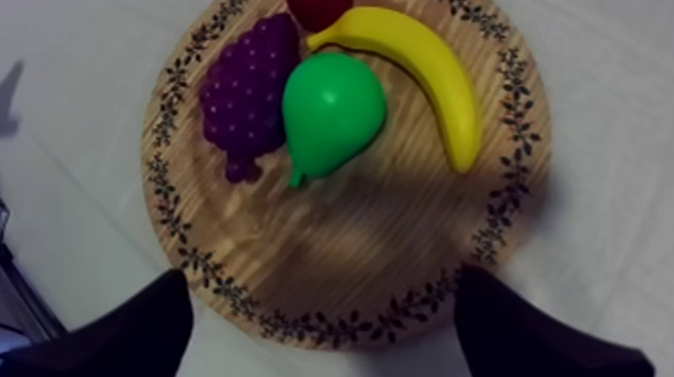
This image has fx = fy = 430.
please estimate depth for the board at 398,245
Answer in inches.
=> 10.7
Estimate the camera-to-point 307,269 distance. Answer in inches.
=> 11.2
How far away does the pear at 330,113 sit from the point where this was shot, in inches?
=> 9.8
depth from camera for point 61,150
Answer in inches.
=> 14.6
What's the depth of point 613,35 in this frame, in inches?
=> 10.6
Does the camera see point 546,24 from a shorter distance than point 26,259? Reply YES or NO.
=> YES
